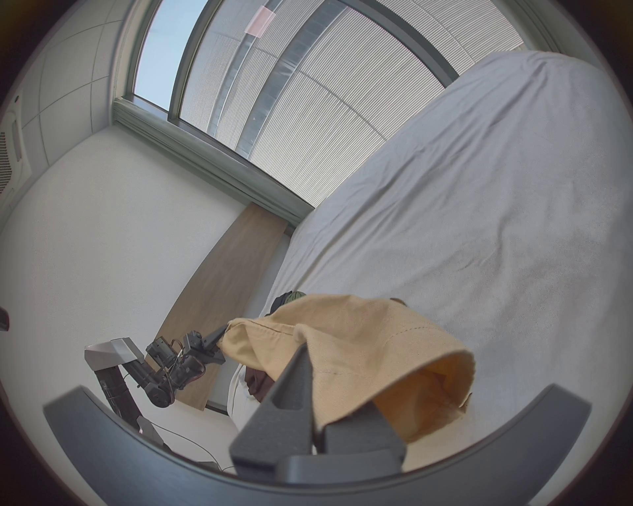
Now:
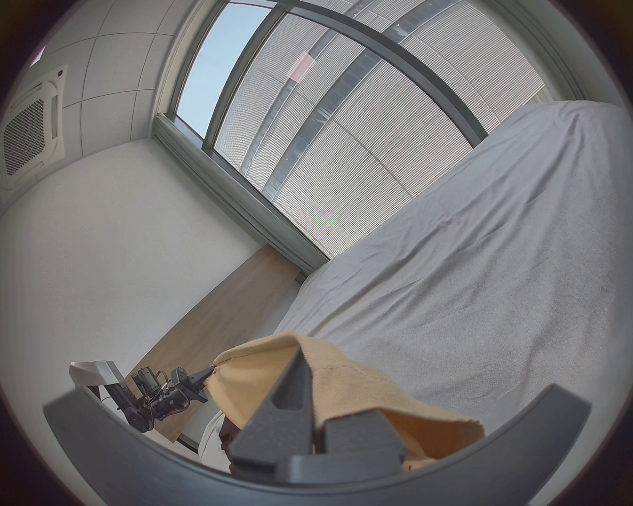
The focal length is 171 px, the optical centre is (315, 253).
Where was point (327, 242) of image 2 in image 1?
[310, 191]
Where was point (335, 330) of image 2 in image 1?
[332, 258]
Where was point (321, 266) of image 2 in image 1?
[308, 214]
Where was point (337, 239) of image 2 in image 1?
[319, 187]
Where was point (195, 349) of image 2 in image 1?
[203, 314]
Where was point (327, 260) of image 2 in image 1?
[313, 208]
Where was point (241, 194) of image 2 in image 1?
[217, 157]
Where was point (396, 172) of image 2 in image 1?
[370, 118]
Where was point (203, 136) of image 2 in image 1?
[167, 108]
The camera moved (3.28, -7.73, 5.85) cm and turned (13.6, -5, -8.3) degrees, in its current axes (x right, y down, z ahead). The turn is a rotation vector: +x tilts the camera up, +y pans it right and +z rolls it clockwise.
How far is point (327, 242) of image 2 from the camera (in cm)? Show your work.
Same point in image 1: (310, 191)
Lens distortion: small
Corrected for the turn = (310, 191) rotated by (-13.6, 5, 8.3) degrees = (331, 235)
Disparity in y = 235 - 242 = -7 px, too small to triangulate
Depth by eye ≈ 143.7 cm
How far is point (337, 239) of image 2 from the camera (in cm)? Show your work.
Same point in image 1: (319, 187)
Lens distortion: small
Corrected for the turn = (319, 187) rotated by (-13.6, 5, 8.3) degrees = (340, 232)
Disparity in y = 232 - 239 = -7 px, too small to triangulate
Depth by eye ≈ 138.9 cm
